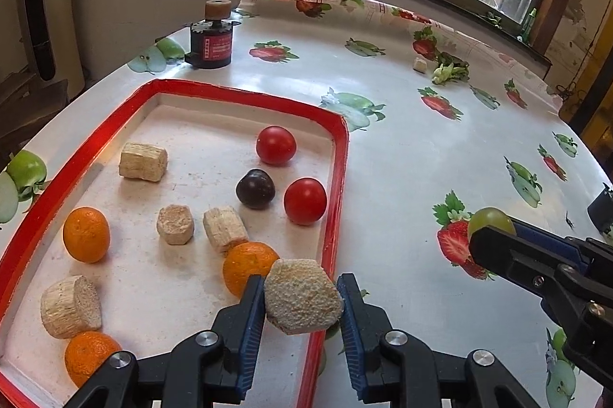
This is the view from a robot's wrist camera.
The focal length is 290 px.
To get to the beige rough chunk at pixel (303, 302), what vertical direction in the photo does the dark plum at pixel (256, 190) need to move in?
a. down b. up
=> a. down
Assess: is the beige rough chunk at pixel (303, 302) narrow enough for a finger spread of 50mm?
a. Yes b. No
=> a. Yes
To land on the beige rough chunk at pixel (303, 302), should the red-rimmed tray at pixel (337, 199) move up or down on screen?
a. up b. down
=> b. down
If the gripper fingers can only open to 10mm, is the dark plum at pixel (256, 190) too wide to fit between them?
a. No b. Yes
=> b. Yes
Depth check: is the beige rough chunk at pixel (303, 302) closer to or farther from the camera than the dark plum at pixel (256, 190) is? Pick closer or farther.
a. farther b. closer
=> b. closer
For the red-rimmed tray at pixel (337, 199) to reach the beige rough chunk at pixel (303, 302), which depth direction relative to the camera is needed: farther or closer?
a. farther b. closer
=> b. closer
